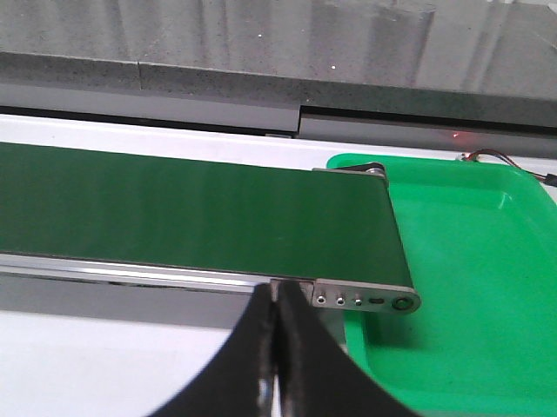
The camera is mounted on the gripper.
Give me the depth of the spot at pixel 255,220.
376 mm
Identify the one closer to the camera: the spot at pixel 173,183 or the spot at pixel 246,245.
The spot at pixel 246,245
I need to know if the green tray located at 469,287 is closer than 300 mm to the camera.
No
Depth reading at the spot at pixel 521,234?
494 mm
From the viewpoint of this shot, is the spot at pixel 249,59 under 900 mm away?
Yes
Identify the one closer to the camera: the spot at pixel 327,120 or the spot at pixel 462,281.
The spot at pixel 462,281
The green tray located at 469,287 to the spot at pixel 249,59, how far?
410 mm
